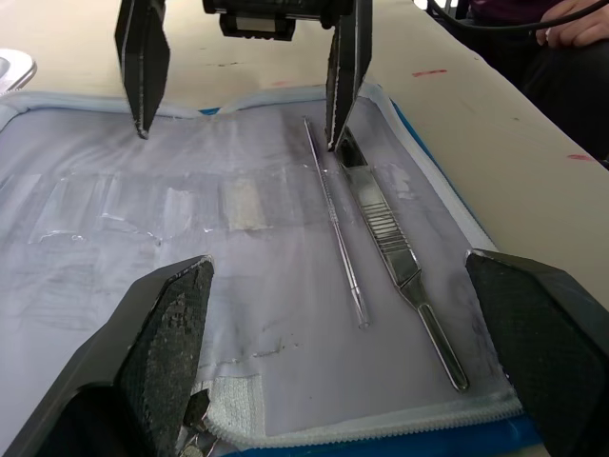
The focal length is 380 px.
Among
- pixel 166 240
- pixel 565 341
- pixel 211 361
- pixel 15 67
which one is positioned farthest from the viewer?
pixel 15 67

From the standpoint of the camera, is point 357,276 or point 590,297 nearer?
point 590,297

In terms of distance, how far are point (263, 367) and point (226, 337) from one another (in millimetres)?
12

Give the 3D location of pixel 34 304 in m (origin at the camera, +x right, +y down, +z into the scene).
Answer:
(-0.073, 0.020, 0.099)

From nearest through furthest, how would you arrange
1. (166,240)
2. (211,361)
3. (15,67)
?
(211,361)
(166,240)
(15,67)

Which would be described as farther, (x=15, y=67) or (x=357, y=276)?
(x=15, y=67)

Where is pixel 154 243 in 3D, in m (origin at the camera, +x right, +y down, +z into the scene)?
(-0.047, 0.005, 0.116)

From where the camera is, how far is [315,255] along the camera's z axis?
0.11m

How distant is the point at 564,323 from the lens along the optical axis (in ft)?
0.21

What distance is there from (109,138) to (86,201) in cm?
4.1

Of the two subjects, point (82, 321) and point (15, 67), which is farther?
point (15, 67)

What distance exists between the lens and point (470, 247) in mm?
111

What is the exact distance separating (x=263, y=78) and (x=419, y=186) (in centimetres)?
12.1

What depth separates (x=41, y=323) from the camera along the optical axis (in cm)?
9.4

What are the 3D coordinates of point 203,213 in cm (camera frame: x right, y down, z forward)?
(-3.4, -0.5, 12.4)

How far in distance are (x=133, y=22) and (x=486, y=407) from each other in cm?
16.7

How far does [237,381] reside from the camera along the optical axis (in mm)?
87

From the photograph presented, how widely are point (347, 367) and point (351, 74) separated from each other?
103 mm

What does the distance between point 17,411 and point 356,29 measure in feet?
0.50

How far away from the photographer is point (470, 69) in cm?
20.5

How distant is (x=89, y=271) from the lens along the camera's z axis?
108mm

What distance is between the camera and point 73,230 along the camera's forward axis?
0.385ft

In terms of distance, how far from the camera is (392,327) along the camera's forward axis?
0.309 ft
